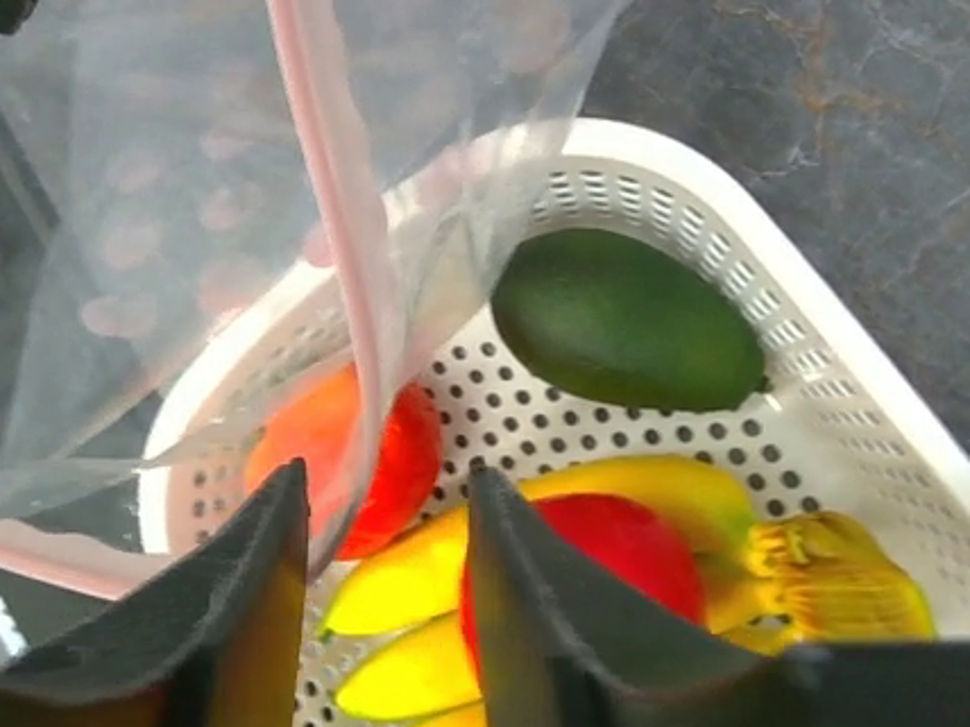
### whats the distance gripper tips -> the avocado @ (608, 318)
Something like 16.5 cm.

